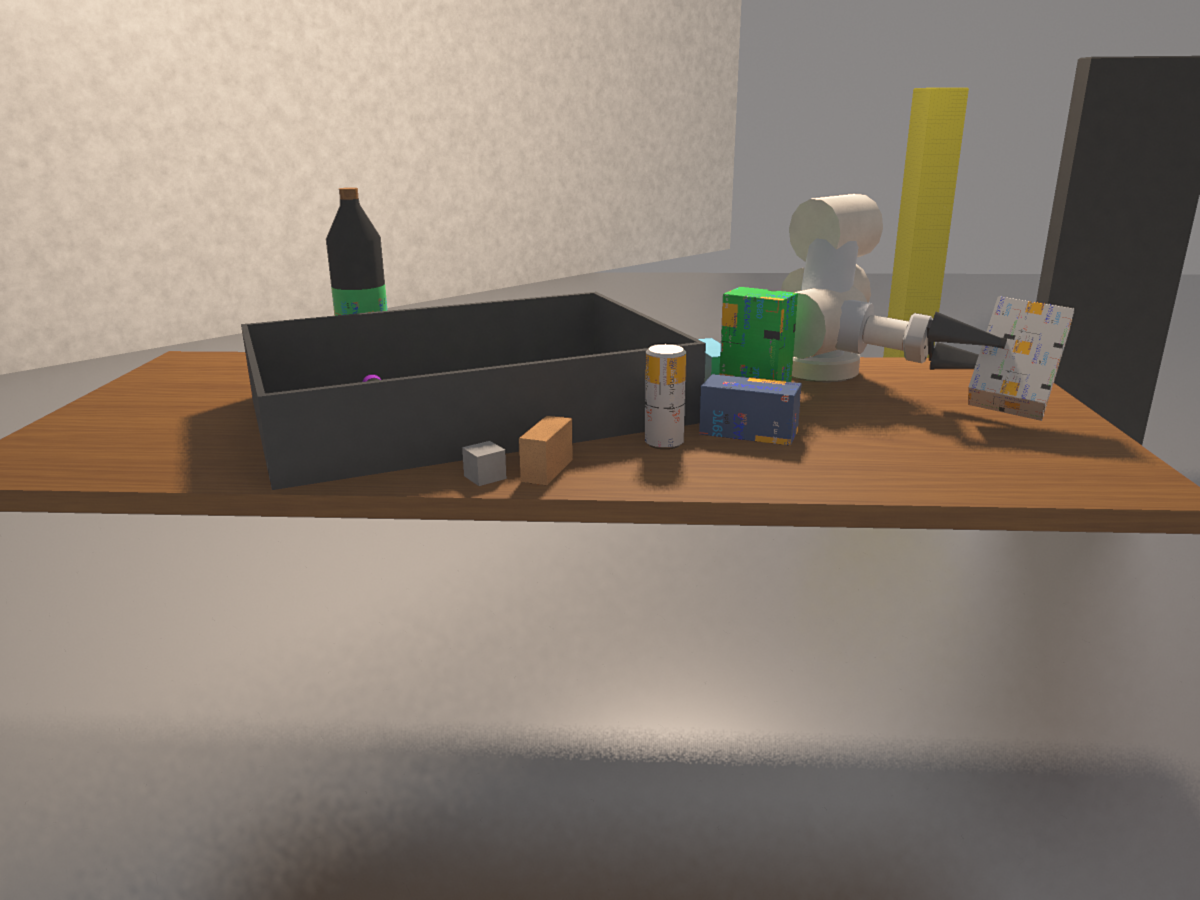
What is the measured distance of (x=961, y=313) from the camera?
4696 mm

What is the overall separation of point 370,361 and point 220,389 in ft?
0.822

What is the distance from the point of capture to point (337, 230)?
56.74 inches

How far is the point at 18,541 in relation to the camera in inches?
91.56

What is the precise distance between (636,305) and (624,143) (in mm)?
1437

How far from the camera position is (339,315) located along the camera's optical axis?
1449mm

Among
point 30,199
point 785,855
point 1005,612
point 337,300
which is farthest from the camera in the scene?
point 30,199

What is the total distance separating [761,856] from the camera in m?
1.346

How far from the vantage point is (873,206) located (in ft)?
4.754

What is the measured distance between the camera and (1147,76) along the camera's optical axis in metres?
2.202

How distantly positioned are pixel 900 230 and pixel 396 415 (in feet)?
9.210

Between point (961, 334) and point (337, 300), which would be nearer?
point (961, 334)

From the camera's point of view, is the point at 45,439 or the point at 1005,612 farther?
the point at 1005,612

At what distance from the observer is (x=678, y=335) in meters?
1.328

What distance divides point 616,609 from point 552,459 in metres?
0.955

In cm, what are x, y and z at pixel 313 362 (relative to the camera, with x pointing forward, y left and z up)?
(145.2, 46.3, 14.1)

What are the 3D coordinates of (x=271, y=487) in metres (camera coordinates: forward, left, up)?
(1.099, 0.402, -0.046)

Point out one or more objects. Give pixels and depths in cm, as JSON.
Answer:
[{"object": "box", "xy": [1021, 358], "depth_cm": 124.7}, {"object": "can", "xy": [665, 396], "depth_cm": 118.6}]
